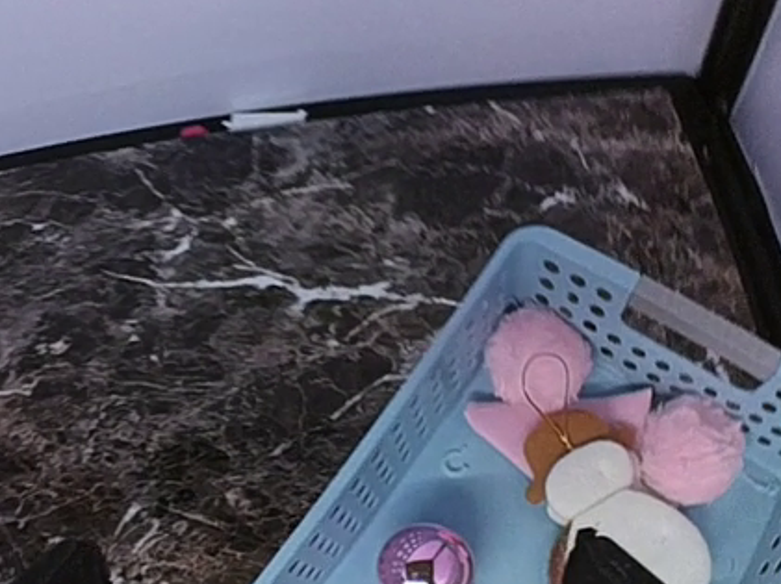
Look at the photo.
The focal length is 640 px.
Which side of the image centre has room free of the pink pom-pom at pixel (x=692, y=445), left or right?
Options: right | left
left

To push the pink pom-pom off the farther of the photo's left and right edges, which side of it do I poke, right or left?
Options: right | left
right

